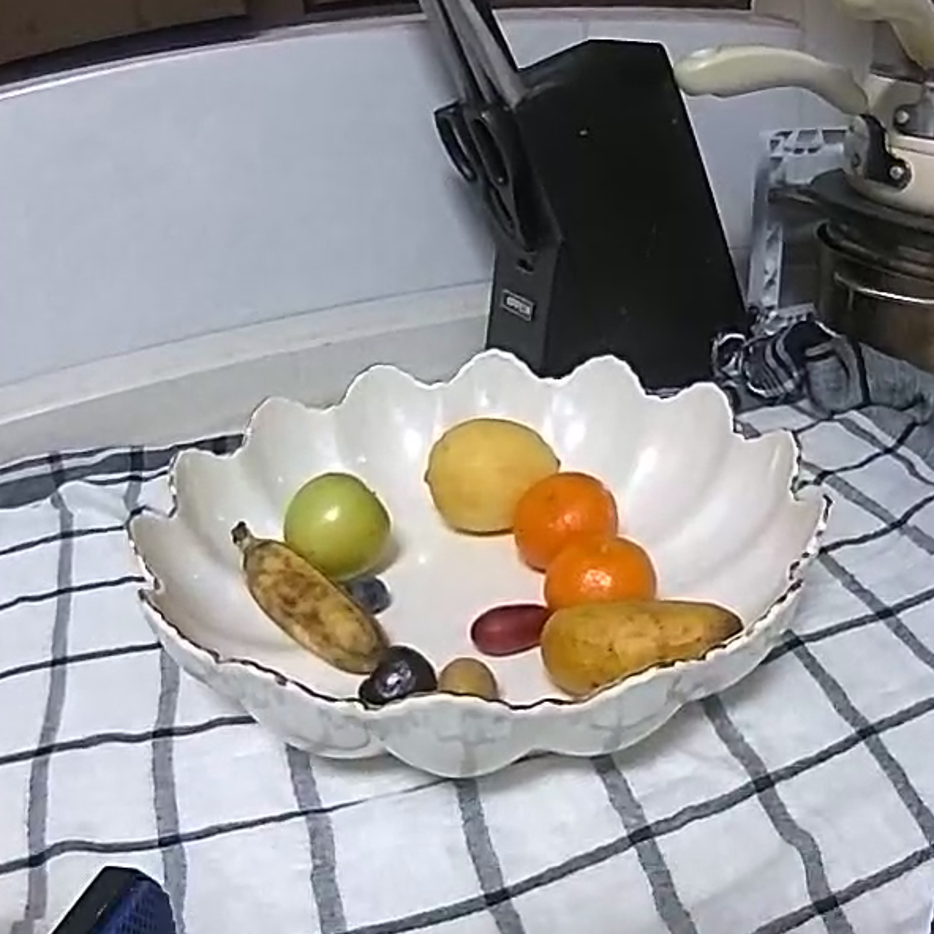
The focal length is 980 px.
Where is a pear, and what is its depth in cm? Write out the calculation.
Location: (631, 636)
Edge pixels: (543, 662), (716, 606)
Apparent size = sqrt((716 - 543)**2 + (662 - 606)**2) = 182 px
Real size ~ 6.8 cm
Depth = focal length * real size / apparent size = 980 * 6.8 / 182 = 36.6 cm
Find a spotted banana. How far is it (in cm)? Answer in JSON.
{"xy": [310, 593], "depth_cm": 39.5}
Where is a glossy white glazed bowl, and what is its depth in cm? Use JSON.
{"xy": [631, 726], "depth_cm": 31.9}
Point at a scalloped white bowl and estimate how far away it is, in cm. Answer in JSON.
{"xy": [704, 455], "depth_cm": 46.6}
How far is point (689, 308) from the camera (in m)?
0.603
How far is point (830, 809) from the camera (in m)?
0.337
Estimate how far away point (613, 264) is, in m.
0.563
